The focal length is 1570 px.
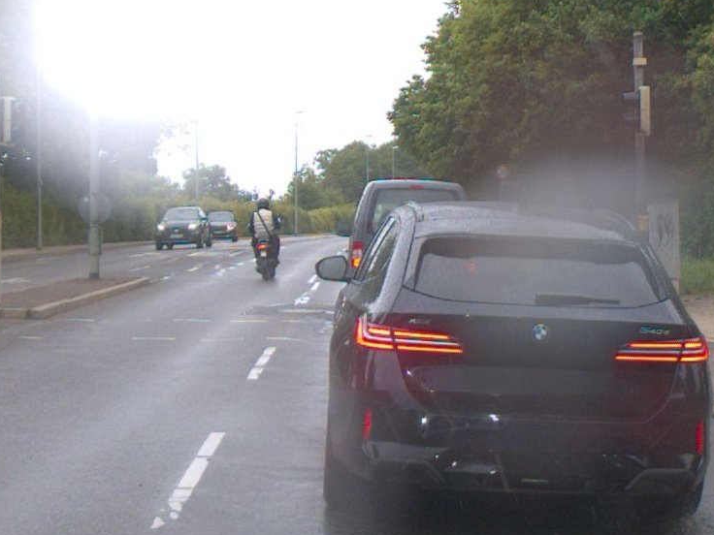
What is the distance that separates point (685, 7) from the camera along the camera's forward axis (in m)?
38.1

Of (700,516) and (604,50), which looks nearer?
(700,516)

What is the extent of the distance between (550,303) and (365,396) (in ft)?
2.88

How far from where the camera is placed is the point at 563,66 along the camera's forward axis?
130ft

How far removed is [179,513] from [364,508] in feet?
3.44

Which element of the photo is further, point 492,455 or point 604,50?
point 604,50

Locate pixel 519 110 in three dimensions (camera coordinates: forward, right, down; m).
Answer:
(44.59, 4.66, -4.31)

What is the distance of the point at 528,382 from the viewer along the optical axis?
265 inches

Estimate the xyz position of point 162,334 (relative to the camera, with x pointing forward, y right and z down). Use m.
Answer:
(17.94, -2.21, 0.73)

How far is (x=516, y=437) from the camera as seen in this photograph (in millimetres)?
6717

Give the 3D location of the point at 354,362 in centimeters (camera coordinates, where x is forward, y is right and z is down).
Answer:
(682, -1, 39)

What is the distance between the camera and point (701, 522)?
22.2 feet

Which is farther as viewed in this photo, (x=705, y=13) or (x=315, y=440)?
(x=705, y=13)

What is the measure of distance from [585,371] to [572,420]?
202 mm

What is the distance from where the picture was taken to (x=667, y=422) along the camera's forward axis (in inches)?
261

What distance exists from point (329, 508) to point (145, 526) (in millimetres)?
989

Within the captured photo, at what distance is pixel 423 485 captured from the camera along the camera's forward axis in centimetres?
672

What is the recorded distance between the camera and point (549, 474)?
6.69 meters

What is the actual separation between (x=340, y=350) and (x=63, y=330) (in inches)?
482

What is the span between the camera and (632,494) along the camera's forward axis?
6679mm

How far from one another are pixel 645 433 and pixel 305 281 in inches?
63.2
